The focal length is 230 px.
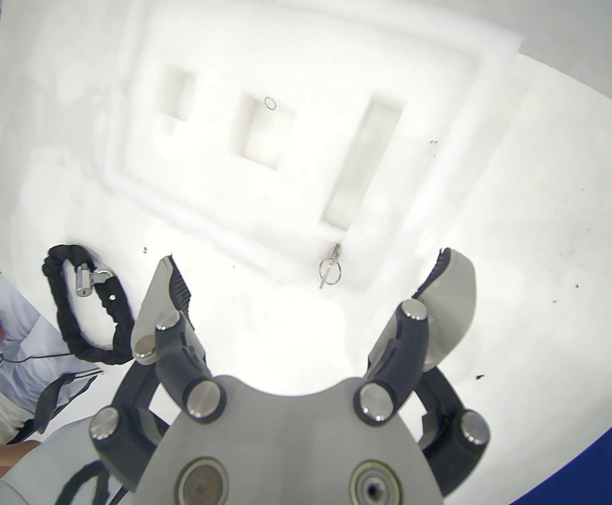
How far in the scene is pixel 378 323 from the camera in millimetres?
219

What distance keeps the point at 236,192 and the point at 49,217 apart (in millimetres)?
383

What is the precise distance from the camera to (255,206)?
0.196m

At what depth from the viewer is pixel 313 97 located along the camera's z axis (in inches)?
6.54

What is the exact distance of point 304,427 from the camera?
0.054 meters

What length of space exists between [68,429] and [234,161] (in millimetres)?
635

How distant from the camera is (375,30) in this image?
0.140m

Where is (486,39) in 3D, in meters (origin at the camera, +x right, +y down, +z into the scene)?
(0.117, -0.127, 0.126)

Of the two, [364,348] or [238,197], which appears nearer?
[238,197]

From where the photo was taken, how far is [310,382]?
0.260 m

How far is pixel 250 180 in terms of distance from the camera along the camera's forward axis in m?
0.194

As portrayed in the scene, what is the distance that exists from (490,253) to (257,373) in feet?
0.920

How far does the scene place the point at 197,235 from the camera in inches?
10.38

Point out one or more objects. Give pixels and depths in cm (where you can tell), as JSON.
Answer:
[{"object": "small metal key", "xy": [330, 268], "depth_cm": 20.1}, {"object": "small loose ring", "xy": [269, 102]}, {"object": "white foam tray", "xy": [287, 56], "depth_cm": 16.3}]

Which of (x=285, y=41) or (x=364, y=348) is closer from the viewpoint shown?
(x=285, y=41)

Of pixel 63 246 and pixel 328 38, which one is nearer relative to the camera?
pixel 328 38

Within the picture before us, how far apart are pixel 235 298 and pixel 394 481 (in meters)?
0.241

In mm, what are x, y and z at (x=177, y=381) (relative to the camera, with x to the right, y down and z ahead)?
(-36, 41, 64)
